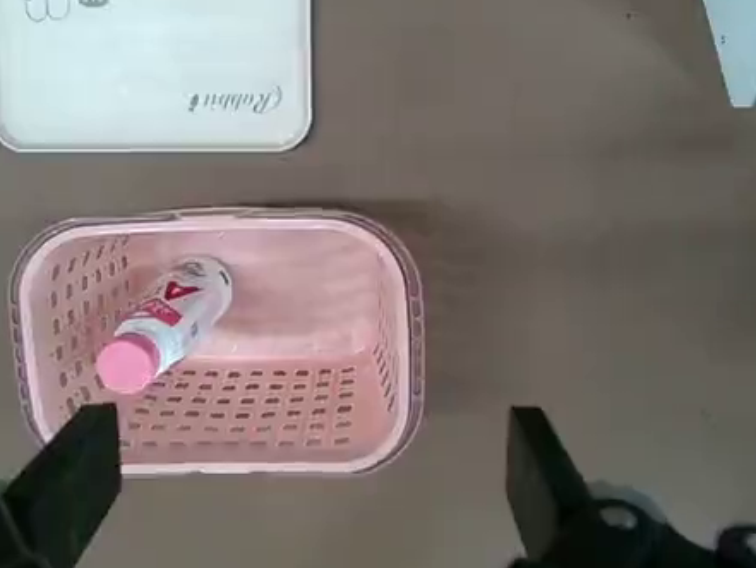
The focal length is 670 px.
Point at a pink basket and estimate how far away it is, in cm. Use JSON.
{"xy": [302, 383], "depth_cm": 61.6}
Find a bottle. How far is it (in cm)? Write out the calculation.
Location: (187, 297)
Edges: (140, 304), (190, 350)
Size in the image = sqrt((190 - 140)^2 + (350 - 304)^2) = 68 px
Real size ≈ 5.2 cm
Depth = focal length * real size / size in the image = 670 * 5.2 / 68 = 51.2 cm
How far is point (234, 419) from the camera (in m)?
0.565
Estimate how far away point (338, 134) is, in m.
0.627
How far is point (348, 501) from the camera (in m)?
0.682
